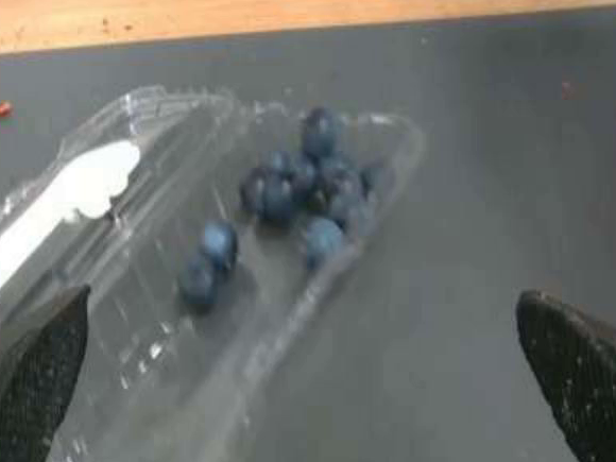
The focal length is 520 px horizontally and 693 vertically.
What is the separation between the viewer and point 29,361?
0.085m

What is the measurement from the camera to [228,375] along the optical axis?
0.709 ft

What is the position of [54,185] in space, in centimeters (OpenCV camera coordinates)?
(-13.6, -1.8, 26.4)

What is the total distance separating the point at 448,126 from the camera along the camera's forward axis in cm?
32.7

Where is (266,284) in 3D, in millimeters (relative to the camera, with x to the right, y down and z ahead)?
(-21, 20, 249)

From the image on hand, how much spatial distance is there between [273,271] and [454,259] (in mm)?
87

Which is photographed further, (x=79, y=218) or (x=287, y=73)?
(x=287, y=73)

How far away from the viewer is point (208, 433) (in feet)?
0.652

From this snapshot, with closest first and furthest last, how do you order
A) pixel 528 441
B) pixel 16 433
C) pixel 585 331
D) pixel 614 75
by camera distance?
1. pixel 16 433
2. pixel 585 331
3. pixel 528 441
4. pixel 614 75

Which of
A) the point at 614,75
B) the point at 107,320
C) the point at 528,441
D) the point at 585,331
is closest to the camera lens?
the point at 585,331

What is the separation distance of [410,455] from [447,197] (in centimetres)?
12.6

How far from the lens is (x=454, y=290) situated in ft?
0.797

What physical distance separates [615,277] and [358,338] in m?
0.120

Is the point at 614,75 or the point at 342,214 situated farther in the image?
the point at 614,75

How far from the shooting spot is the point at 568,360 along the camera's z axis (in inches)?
4.16

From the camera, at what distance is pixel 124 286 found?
250 millimetres

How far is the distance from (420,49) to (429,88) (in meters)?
0.046

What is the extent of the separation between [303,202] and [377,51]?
16.3 centimetres

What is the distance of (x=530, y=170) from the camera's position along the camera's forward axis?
0.976 feet

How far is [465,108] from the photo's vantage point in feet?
1.114

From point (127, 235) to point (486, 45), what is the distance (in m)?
0.275

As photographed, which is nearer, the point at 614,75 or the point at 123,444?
the point at 123,444

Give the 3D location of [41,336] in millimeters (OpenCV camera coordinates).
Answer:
(-49, 15, 90)
